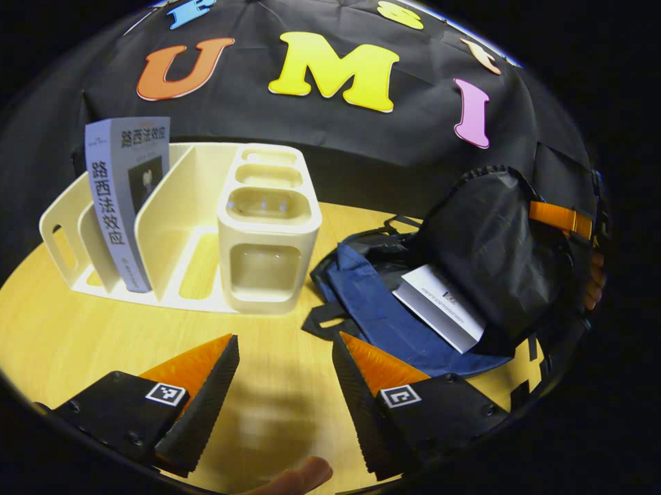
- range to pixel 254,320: 0.24 metres
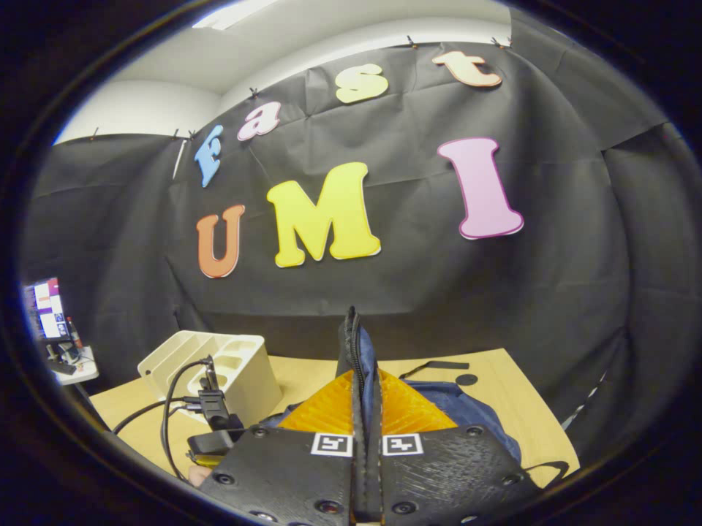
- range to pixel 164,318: 1.08 metres
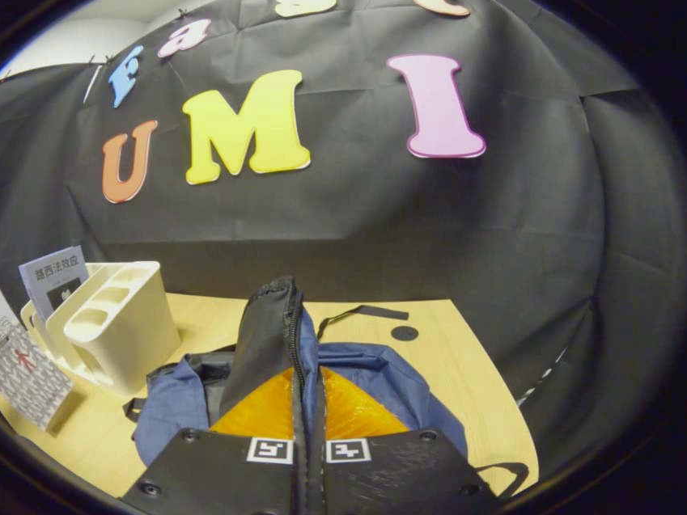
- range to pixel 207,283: 0.68 metres
